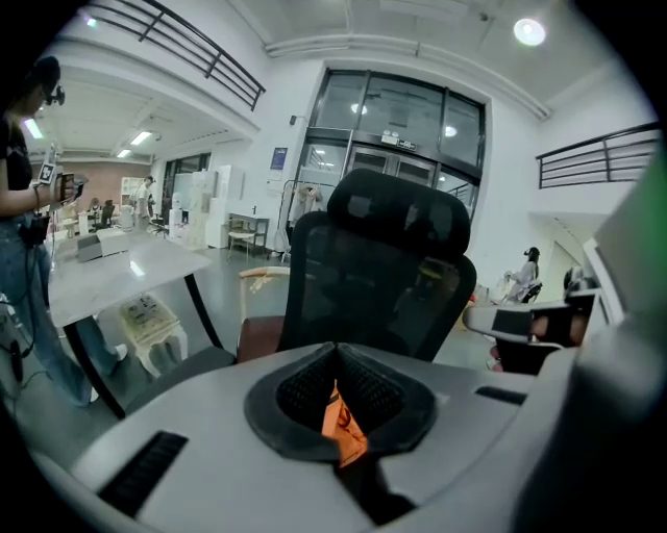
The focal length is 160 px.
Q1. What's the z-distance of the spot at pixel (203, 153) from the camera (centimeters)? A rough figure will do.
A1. The camera is 309 centimeters from the spot at pixel (203, 153).

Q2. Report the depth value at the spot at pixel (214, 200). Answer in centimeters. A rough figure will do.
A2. Close to 264 centimeters.

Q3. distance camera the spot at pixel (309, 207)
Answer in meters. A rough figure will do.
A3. It's roughly 2.64 meters from the lens.

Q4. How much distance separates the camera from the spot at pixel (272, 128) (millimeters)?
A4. It's 2465 millimeters away.

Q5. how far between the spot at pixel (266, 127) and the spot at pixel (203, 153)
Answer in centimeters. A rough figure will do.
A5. Estimated: 231 centimeters.

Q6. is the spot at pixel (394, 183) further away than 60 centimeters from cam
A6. no

